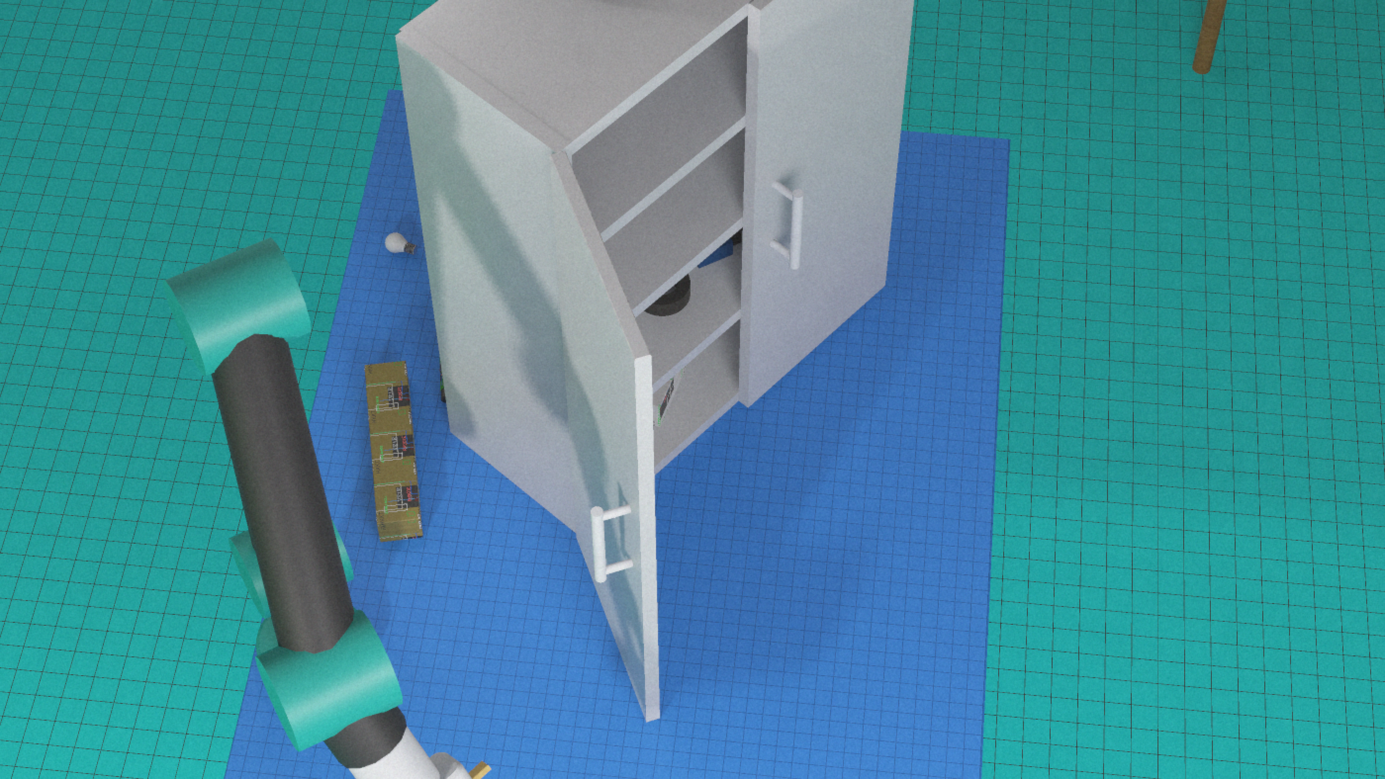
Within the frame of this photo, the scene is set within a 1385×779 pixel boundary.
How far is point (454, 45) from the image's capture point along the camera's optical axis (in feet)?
7.144

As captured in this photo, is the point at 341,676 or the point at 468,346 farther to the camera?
the point at 468,346

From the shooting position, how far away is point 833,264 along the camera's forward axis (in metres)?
2.645

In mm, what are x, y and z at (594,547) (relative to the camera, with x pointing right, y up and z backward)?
(-87, -140, -2235)

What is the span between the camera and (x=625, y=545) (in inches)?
90.09

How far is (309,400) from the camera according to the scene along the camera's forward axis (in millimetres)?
3533

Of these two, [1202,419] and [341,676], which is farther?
[1202,419]

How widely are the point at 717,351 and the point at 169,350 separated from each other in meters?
1.159

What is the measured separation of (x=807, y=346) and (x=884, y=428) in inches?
4.96

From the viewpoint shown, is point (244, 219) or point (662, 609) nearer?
point (662, 609)

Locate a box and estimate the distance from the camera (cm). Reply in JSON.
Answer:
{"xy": [393, 452], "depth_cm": 261.9}

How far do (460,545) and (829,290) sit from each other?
1.561 ft

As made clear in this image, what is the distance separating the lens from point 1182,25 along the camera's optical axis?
3953mm

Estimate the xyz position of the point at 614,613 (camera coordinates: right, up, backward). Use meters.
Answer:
(-0.077, -0.221, -2.477)

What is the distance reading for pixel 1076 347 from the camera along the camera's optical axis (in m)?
3.587

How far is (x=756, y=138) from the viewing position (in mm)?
2338

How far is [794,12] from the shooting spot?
225.2 centimetres

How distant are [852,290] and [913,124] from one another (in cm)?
115.9
